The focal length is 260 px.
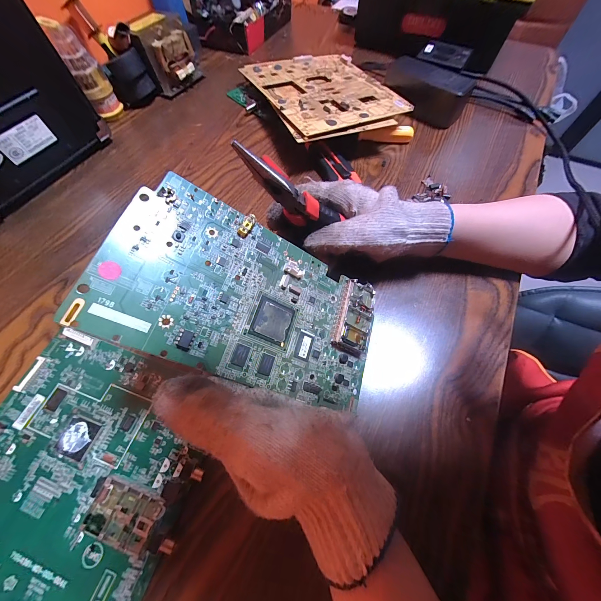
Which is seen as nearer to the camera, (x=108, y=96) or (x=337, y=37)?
(x=108, y=96)

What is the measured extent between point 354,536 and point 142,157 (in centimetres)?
48.9

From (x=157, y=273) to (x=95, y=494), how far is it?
0.190m

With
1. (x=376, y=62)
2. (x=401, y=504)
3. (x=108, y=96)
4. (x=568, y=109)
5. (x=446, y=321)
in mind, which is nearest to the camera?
(x=401, y=504)

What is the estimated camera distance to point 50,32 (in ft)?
1.110

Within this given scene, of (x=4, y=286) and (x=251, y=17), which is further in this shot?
(x=251, y=17)

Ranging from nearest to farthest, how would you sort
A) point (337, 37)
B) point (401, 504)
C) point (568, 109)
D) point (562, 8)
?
point (401, 504), point (337, 37), point (562, 8), point (568, 109)

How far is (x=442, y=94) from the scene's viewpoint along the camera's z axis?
14.37 inches

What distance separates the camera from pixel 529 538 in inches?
11.51

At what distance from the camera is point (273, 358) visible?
0.169 metres

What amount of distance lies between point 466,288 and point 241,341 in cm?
25.6

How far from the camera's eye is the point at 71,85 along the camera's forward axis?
33.4 cm

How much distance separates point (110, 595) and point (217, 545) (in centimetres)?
7.3

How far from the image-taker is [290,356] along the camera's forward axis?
0.577 feet

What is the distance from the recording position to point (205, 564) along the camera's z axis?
18.2 cm

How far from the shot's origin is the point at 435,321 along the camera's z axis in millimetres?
268

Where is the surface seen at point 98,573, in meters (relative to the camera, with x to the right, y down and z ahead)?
(-0.141, 0.190, 0.179)

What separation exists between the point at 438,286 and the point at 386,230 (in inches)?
4.37

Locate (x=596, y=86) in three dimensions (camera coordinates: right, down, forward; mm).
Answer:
(1256, -909, 1090)

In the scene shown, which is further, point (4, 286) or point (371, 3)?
point (371, 3)

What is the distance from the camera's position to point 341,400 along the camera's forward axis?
18.9 centimetres

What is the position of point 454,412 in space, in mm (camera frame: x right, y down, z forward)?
(137, 100, 228)

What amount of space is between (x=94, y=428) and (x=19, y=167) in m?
0.338
